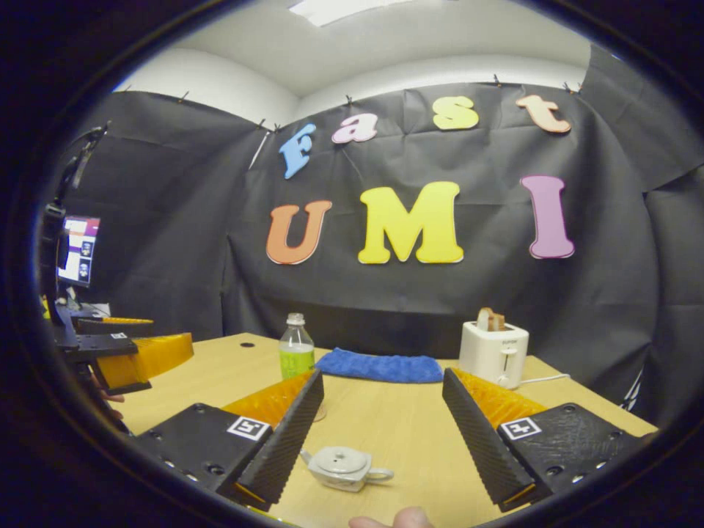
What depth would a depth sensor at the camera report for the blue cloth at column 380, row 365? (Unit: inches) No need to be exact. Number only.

24

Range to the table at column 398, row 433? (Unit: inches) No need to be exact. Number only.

11

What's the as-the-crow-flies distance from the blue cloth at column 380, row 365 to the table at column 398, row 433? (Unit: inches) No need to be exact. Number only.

12

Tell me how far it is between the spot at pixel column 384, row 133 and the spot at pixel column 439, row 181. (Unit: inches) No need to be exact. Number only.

16

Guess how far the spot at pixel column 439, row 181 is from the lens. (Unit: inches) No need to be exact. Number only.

28

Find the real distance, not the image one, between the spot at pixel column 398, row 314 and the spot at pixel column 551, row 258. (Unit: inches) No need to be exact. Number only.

20

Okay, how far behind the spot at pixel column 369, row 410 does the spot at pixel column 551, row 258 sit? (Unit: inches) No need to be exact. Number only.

4

